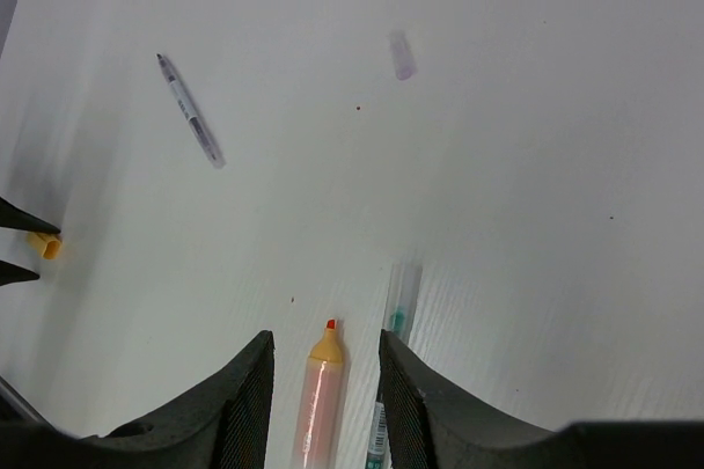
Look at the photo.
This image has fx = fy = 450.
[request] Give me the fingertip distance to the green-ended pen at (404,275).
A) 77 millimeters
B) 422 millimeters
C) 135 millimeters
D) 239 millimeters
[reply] C
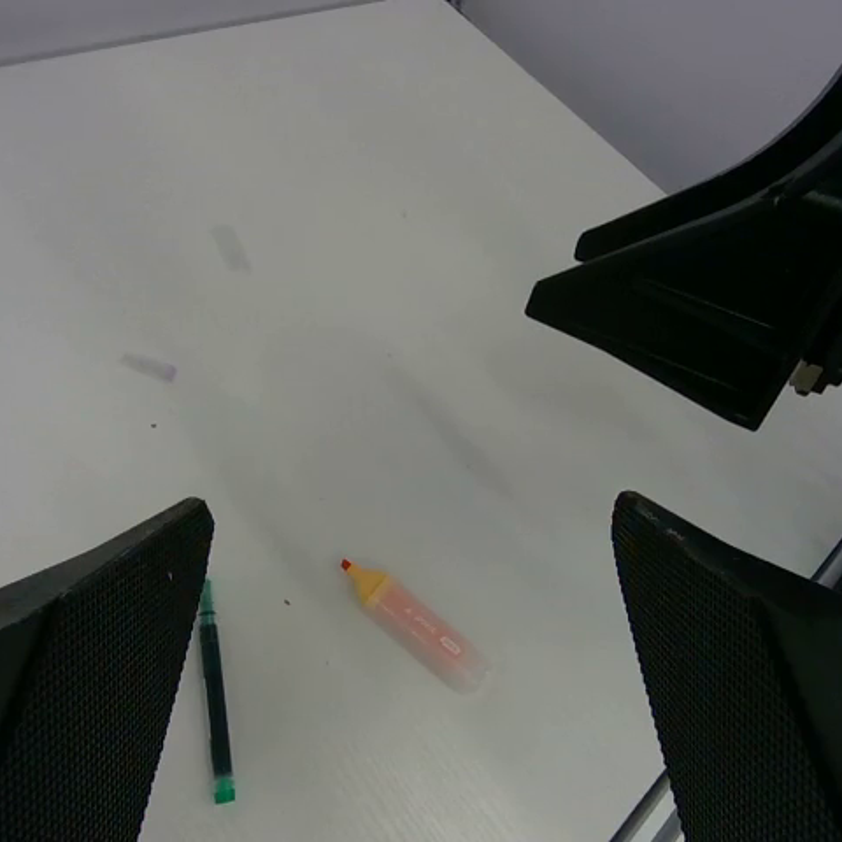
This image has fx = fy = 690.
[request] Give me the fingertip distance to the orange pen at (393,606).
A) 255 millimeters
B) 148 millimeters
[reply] A
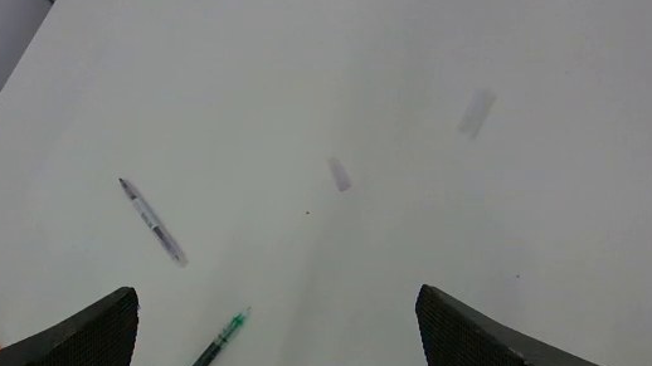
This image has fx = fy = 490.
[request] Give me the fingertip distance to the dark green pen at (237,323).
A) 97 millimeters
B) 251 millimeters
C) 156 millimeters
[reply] B
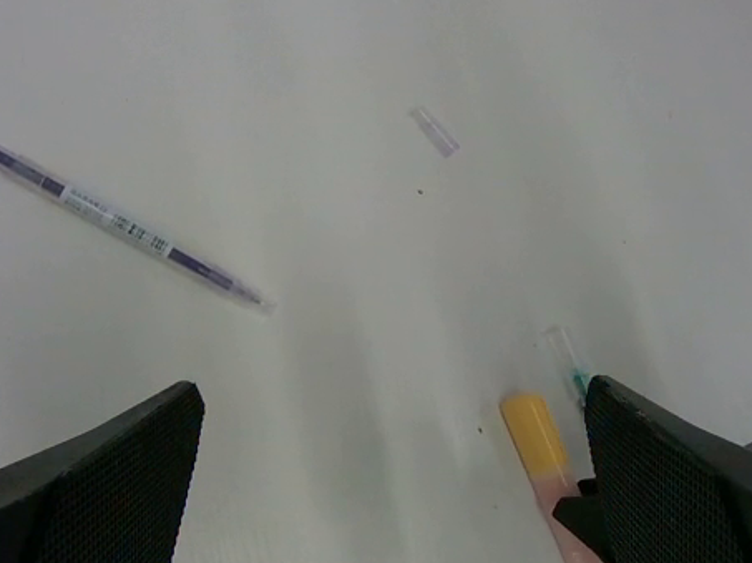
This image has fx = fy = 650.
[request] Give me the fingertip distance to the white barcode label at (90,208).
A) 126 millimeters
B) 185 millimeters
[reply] B
